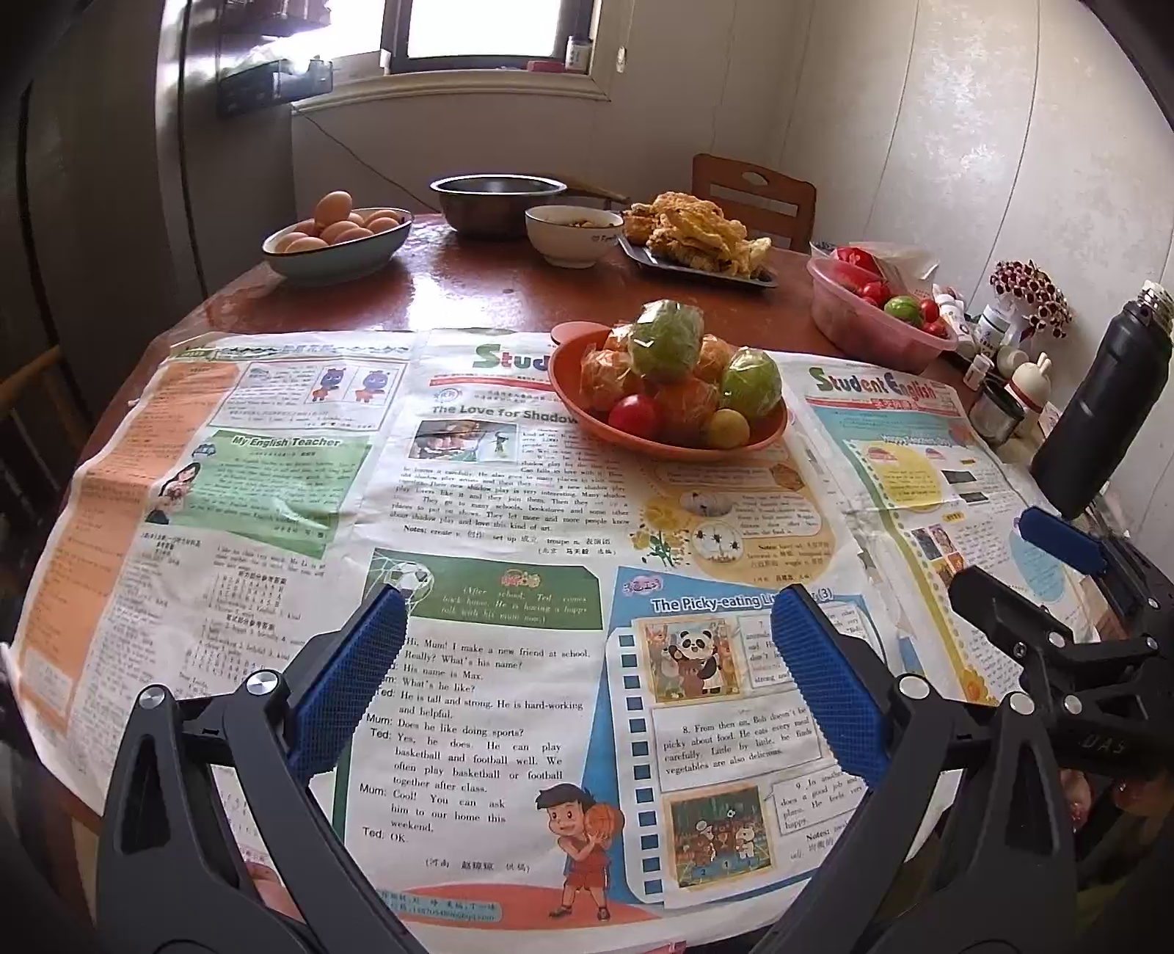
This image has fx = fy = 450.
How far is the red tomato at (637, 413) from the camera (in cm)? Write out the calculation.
True size ≈ 2.6 cm
Opposite edges: (614, 406), (659, 421)
Size in pixels = √((659 − 614)² + (421 − 406)²) = 47 px
Depth = focal length × true size ÷ size in pixels = 450 × 2.6 ÷ 47 = 24.9 cm
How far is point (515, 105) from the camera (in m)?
0.943
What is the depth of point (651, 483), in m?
0.249
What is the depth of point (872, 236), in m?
0.911
